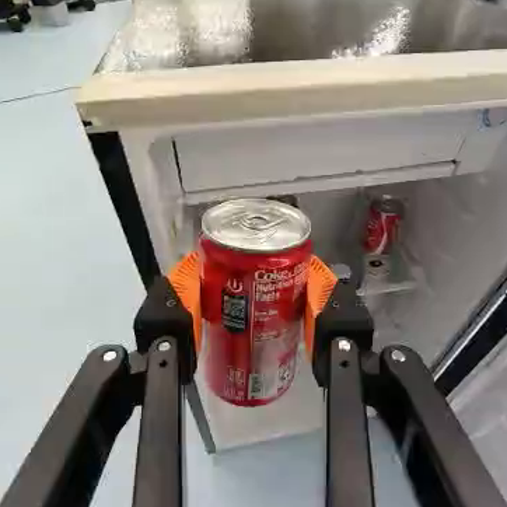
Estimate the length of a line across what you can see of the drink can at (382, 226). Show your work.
Physical size ≈ 11.5 cm
Edge pixels: (378, 254), (388, 195)
Size in pixels = √((388 - 378)² + (254 - 195)²) = 60 px
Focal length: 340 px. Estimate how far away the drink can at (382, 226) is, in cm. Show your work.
Depth = focal length × physical size / size in pixels = 340 × 11.5 / 60 = 65.2 cm
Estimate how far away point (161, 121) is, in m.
0.231
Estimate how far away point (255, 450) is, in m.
0.705
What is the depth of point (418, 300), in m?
0.603
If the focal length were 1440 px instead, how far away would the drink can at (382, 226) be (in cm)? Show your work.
Depth = focal length × physical size / size in pixels = 1440 × 11.5 / 60 = 276.0 cm
